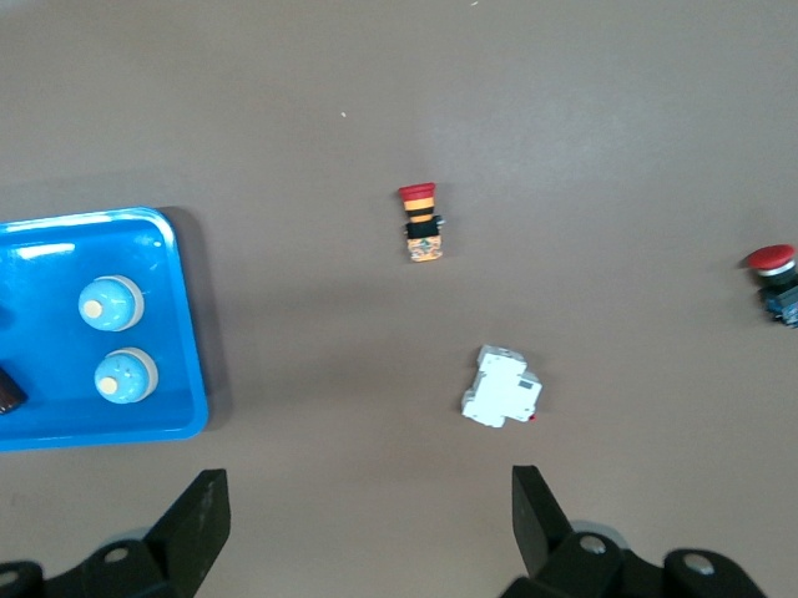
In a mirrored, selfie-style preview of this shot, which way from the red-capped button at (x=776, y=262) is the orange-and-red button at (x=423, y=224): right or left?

right

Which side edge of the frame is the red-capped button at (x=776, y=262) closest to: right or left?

right

